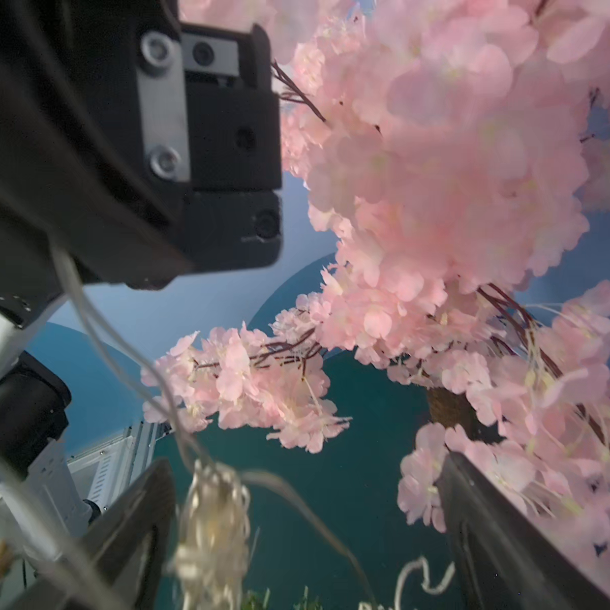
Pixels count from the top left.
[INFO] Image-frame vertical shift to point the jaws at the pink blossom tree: up
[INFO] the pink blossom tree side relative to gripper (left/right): right
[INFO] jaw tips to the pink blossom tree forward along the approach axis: 4.3in
